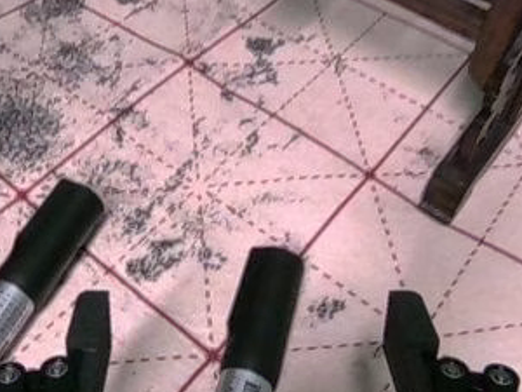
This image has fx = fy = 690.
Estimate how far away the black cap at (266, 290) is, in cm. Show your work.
Actual size ~ 4.1 cm
Edges: (249, 367), (277, 247)
Apparent size = sqrt((277 - 249)**2 + (367 - 247)**2) = 123 px
Depth = focal length * actual size / apparent size = 690 * 4.1 / 123 = 23.0 cm
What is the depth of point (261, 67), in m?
0.325
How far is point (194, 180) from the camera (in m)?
0.277
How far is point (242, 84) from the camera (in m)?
0.315
